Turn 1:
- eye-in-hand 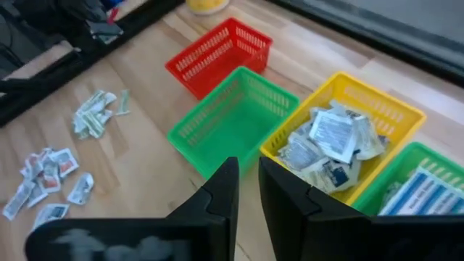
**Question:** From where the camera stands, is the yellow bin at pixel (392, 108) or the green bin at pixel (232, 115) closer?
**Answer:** Looks like the yellow bin.

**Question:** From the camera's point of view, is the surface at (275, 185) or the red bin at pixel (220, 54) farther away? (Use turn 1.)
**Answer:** the red bin at pixel (220, 54)

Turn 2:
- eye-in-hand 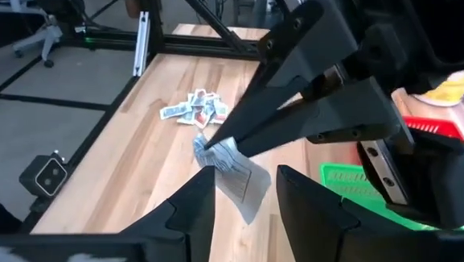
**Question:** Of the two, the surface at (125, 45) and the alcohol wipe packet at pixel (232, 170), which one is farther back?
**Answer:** The surface at (125, 45) lies farther out.

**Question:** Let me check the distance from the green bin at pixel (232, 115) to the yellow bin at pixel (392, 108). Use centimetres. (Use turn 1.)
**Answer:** Roughly 21.6 cm in a straight line.

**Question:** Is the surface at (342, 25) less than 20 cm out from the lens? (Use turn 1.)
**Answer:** No

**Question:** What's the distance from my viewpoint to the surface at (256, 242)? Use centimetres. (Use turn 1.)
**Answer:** Roughly 28.2 cm from the viewpoint.

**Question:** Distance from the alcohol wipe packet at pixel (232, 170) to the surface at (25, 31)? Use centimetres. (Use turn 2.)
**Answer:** Best guess: 324.7 cm.

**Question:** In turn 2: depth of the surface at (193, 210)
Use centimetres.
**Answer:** That's 6.8 cm.

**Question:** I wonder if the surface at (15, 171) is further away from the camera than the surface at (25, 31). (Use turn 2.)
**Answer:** No

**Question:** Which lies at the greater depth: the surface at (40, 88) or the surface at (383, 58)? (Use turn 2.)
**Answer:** The surface at (40, 88) is further away.

